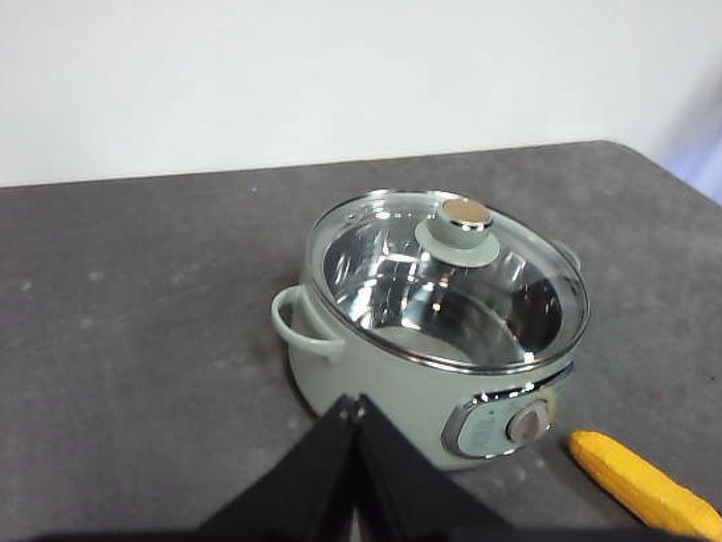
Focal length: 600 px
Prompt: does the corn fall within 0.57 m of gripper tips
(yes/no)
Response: yes

